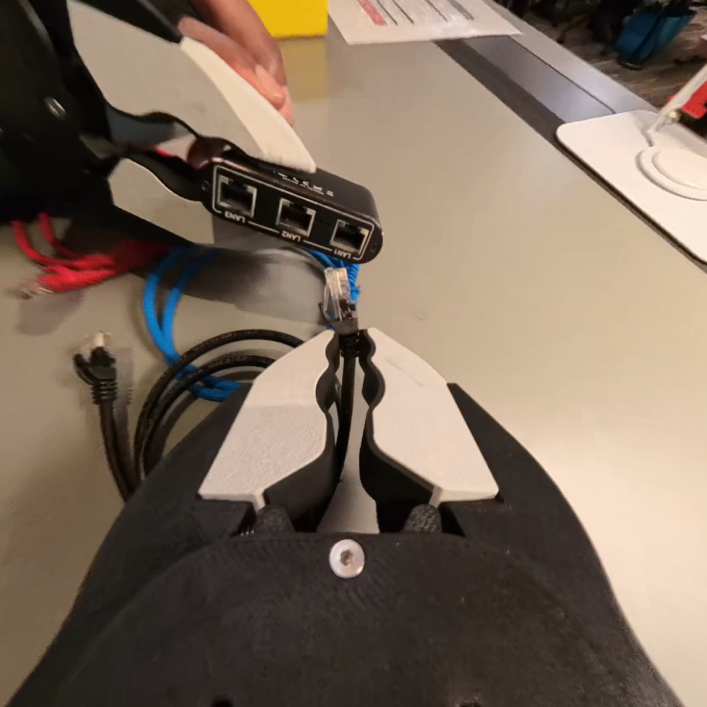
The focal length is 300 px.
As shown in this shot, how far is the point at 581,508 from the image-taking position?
164 millimetres

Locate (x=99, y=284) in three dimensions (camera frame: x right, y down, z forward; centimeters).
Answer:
(-18.2, -5.0, 21.2)

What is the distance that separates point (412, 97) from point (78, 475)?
0.474 metres

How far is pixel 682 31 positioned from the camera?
2865mm

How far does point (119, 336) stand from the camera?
0.196 metres

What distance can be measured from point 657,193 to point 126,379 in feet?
1.586

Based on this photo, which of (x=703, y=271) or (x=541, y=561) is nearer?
(x=541, y=561)

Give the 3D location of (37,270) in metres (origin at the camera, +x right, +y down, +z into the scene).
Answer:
(-0.229, -0.060, 0.214)

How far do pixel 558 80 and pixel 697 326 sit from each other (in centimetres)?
38.5

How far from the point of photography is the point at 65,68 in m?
0.114

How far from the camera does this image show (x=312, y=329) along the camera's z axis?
207 millimetres

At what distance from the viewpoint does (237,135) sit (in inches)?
4.44

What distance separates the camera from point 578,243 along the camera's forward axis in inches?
10.22

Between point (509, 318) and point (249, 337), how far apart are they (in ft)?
0.602

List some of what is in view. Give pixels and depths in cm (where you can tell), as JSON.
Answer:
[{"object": "coiled blue cord", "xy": [160, 306]}, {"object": "black ethernet cord", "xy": [347, 401]}, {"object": "small black three-port switch", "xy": [295, 214], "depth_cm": 12.1}, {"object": "pale grey worktop", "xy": [478, 237], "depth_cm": 25.7}]

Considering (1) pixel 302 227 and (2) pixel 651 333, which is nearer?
(1) pixel 302 227

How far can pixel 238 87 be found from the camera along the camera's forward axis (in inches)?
4.25

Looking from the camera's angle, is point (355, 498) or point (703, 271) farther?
point (703, 271)
